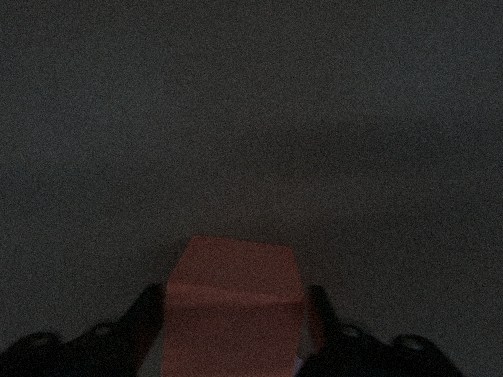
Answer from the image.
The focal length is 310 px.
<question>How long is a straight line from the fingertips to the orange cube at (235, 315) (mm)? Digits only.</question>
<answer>32</answer>
